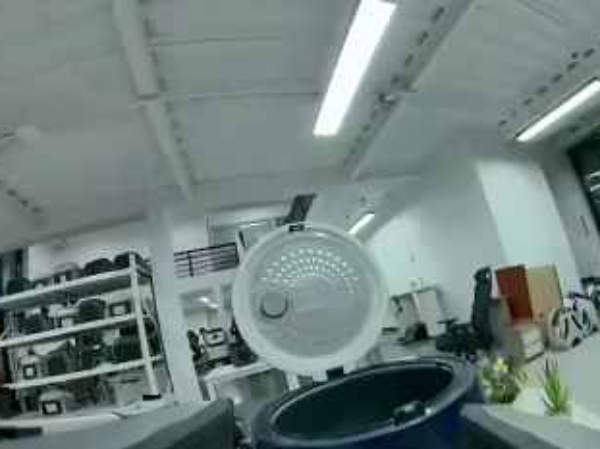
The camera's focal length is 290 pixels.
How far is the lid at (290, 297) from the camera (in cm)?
50.3
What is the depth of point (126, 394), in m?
2.156
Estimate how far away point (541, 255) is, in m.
3.210
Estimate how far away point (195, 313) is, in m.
7.317
